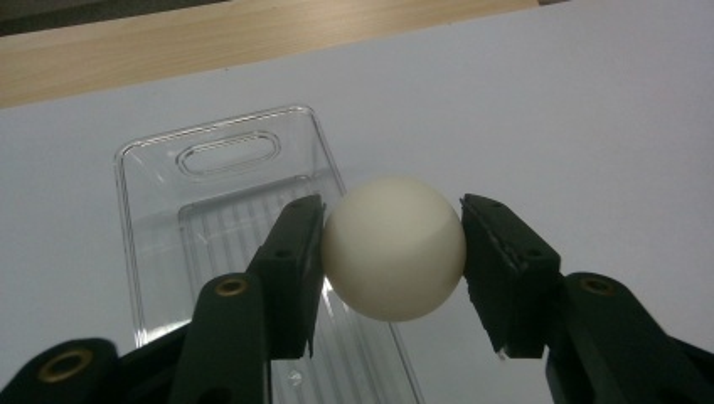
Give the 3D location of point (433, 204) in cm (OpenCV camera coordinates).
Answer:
(1.9, 0.1, 9.3)

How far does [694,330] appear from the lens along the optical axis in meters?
0.239

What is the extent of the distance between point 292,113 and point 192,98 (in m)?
0.125

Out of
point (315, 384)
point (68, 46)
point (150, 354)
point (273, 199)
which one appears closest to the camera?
point (150, 354)

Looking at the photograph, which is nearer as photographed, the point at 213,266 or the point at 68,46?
the point at 213,266

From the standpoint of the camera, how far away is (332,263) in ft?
0.302

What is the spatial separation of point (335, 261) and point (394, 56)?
0.261 m

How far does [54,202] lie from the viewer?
237mm

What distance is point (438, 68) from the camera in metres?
0.308

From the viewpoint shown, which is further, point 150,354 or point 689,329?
point 689,329

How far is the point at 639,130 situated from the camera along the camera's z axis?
300 millimetres

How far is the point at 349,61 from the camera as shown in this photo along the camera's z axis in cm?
30.3

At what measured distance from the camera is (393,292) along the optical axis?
3.33 inches

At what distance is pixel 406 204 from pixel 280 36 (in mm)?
296

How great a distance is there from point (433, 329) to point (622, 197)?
0.180 metres

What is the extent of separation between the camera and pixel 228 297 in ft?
0.219

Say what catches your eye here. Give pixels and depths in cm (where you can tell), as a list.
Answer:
- white ball (391,248): 8.6 cm
- long clear plastic bin (219,209)

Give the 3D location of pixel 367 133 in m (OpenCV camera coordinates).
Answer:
(0.008, -0.052, 0.277)
